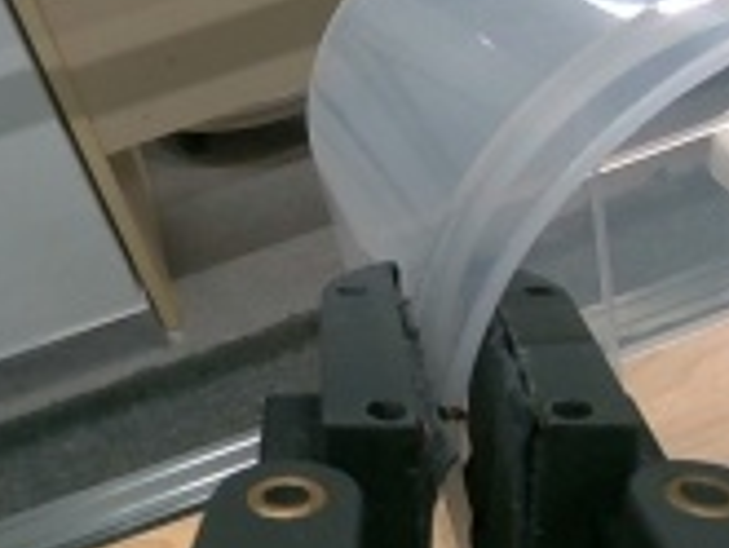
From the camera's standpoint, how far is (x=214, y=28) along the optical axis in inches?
50.26

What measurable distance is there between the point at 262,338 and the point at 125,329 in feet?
0.680

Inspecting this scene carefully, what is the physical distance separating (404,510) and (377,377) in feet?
0.044

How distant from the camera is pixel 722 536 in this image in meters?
0.073

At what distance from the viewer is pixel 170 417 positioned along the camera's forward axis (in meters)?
1.364

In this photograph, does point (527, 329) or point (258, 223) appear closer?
point (527, 329)

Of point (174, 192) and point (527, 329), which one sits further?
point (174, 192)

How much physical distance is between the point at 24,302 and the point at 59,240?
0.115m

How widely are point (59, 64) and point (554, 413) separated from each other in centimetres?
124.7

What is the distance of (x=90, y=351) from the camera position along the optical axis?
1.436 m

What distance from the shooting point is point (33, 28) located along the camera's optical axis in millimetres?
1190

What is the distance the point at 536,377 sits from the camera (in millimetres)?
91

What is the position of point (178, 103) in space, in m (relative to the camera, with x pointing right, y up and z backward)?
(-0.257, 0.234, -1.316)

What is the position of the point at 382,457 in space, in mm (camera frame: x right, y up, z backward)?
(1, -16, -86)

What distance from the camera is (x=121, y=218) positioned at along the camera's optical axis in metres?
1.353

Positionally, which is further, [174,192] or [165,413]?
[174,192]

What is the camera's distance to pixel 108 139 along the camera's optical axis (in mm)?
1315
